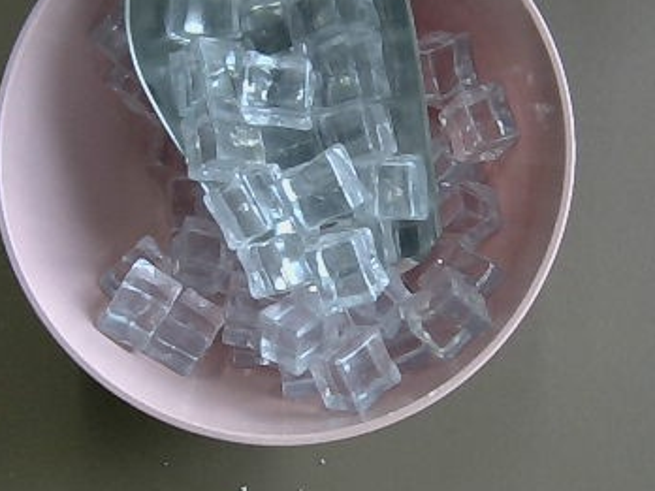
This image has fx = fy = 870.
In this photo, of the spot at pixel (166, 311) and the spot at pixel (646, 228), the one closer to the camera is the spot at pixel (166, 311).
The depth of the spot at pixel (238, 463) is 383 millimeters.
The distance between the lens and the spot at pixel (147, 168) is 374 millimeters.
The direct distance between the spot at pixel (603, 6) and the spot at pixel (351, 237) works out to 181 millimeters.
